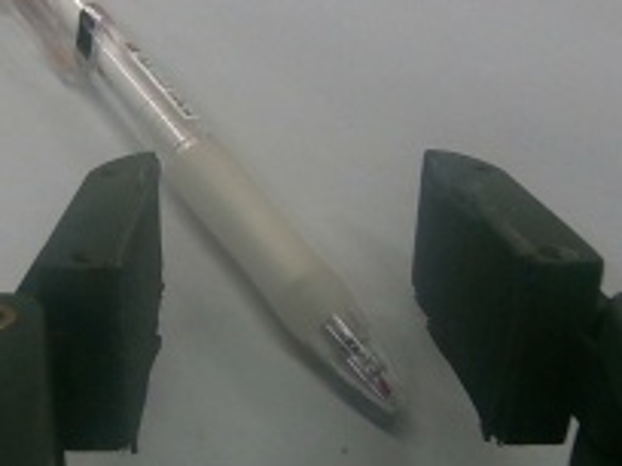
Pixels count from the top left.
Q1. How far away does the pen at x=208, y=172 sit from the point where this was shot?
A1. 119 millimetres

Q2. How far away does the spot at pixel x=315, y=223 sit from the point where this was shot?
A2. 124 millimetres

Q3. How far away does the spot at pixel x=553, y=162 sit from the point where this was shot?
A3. 134 millimetres

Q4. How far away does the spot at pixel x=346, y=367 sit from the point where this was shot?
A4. 107 millimetres

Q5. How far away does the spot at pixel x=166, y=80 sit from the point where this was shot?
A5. 134 millimetres

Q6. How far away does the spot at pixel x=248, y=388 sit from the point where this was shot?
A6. 109 millimetres

